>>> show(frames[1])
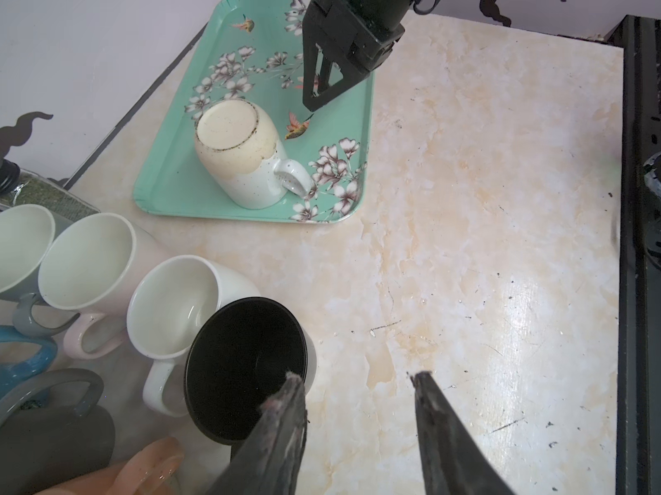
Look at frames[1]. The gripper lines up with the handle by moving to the left.
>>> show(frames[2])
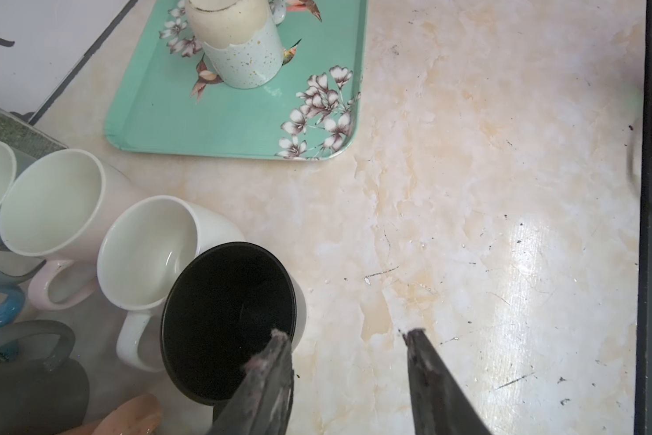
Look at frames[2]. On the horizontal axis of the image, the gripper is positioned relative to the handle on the right.
